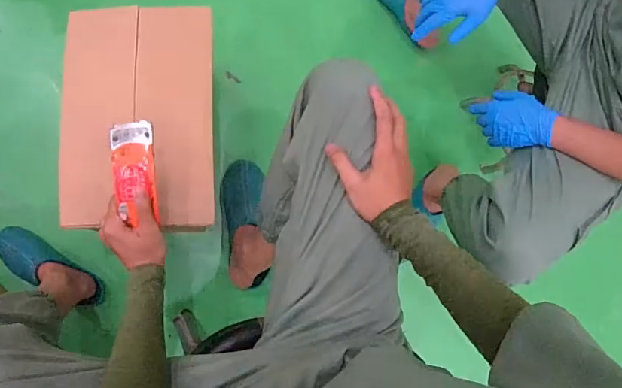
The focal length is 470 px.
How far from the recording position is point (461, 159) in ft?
3.58

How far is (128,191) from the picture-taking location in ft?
1.86

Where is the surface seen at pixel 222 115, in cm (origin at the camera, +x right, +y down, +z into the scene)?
(-19.3, -17.3, 100.3)

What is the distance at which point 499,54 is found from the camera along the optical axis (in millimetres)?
1177

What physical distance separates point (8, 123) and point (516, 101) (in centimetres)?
101.3

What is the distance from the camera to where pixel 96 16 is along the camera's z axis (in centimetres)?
66.2

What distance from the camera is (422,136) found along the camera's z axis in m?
1.09

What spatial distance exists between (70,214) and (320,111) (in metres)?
0.41

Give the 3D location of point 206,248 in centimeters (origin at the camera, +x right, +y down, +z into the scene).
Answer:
(-22.7, 11.8, 98.1)

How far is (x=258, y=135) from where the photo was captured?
1.00 metres

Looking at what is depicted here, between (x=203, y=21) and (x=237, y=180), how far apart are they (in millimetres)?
374

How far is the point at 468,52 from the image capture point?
113.7cm

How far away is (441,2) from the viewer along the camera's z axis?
2.266 feet

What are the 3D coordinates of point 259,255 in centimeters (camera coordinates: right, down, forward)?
(-9.9, 11.8, 87.9)

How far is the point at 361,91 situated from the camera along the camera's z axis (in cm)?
58.6
